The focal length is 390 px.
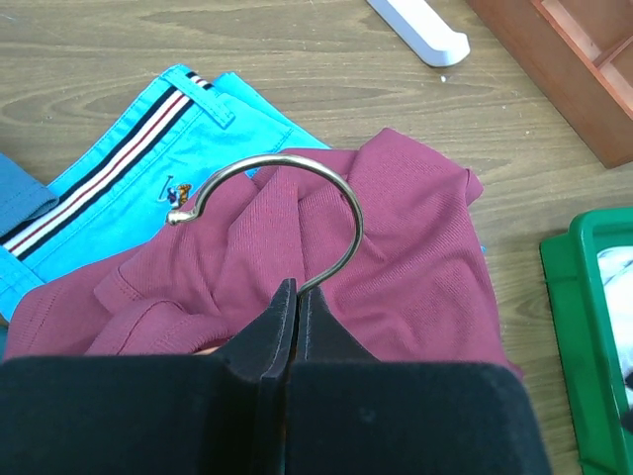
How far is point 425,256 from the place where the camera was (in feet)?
0.825

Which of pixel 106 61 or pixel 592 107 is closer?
pixel 106 61

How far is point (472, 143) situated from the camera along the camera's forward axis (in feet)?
1.163

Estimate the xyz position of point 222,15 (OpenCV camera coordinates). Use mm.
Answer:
(-83, -195, 329)

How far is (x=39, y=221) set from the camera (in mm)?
240

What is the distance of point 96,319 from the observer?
226mm

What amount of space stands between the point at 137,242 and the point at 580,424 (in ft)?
1.230

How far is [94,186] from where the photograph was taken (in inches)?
10.15

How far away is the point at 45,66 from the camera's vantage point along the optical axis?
0.974 feet

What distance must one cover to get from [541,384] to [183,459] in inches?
14.82

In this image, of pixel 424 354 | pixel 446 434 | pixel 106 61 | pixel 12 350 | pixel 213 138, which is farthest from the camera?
pixel 106 61

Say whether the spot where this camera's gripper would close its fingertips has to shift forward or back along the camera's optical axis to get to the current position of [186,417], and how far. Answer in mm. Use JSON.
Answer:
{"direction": "back", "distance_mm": 116}

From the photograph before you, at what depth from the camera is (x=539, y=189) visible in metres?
0.360

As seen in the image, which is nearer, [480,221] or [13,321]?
[13,321]

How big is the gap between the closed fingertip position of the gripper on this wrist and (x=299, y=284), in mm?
92

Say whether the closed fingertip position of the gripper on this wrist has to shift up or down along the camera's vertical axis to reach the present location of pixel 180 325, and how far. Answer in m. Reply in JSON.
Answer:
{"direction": "down", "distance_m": 0.023}

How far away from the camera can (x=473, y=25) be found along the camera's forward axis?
375 millimetres

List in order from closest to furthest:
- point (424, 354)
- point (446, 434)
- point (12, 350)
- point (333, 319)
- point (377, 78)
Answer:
point (446, 434), point (333, 319), point (12, 350), point (424, 354), point (377, 78)

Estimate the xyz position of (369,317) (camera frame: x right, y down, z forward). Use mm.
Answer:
(33, 49, 256)

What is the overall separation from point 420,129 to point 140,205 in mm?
241

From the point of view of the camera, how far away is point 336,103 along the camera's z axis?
33.6cm

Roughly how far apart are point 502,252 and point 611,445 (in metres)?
0.162

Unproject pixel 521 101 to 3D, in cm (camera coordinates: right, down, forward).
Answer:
(19.6, -13.6, 37.2)

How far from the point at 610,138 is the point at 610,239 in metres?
0.095

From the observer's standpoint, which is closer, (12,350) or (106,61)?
(12,350)

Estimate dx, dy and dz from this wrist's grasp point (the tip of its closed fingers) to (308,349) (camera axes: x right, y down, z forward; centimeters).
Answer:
(0.4, 0.4, -6.7)

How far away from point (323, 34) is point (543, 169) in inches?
9.46
